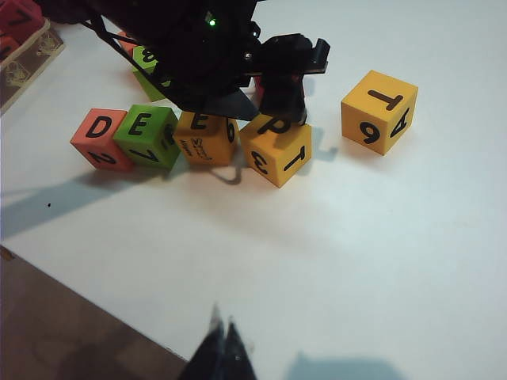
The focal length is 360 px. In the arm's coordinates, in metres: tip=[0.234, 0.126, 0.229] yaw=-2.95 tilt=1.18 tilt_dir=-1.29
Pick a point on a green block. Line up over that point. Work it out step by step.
Green block: pixel (143, 134)
Spot straight below the gripper: below the picture
Offset right in the picture ≈ -0.151 m
Offset up in the picture ≈ 0.235 m
Picture right, in the arm's axes = (cos(yaw), sin(yaw)) = (cos(-2.95), sin(-2.95)) = (-0.982, -0.190)
Picture up, in the arm's axes = (-sin(yaw), cos(yaw)) = (0.190, -0.982)
Move = offset right * picture right + offset up * picture up = -0.151 * (-0.982, -0.190) + 0.235 * (0.190, -0.982) = (0.193, -0.202) m
Goal = tip + move = (0.234, 0.126) + (0.193, -0.202) = (0.427, -0.076) m
Length of the move = sqrt(0.193^2 + (-0.202)^2) = 0.279 m
Lined up before moving (within 0.02 m)? 0.279 >= 0.02, so no
